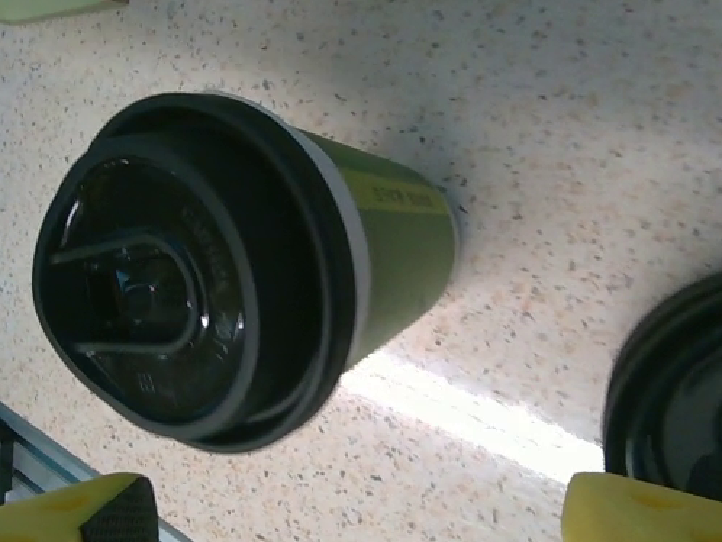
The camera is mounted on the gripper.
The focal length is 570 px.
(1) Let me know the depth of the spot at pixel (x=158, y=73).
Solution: Measured from the camera, the spot at pixel (x=158, y=73) is 292 millimetres away.
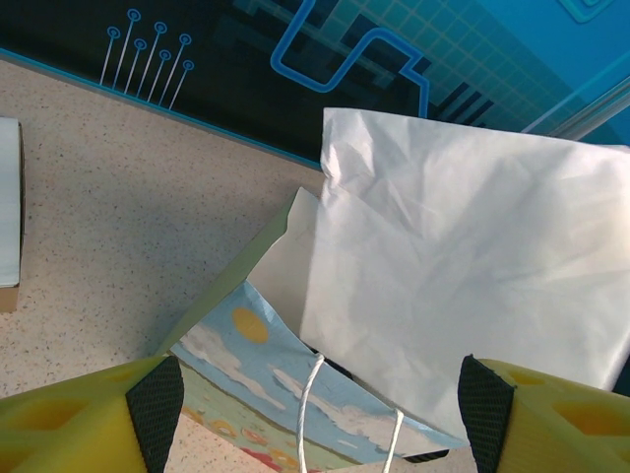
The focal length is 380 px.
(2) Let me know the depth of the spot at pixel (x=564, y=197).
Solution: Measured from the camera, the spot at pixel (x=564, y=197) is 196 millimetres away.
